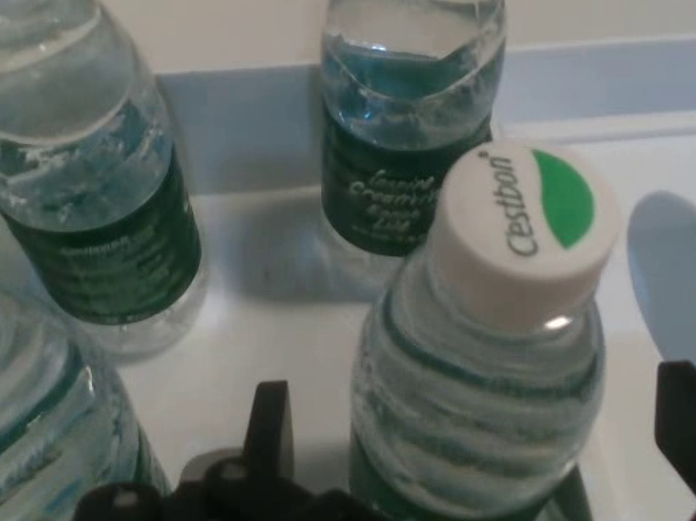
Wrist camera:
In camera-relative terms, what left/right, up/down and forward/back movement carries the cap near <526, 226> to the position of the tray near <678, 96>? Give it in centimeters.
11.3 centimetres right / 6.1 centimetres up / 20.3 centimetres forward

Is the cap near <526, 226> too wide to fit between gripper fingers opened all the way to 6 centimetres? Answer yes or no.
no

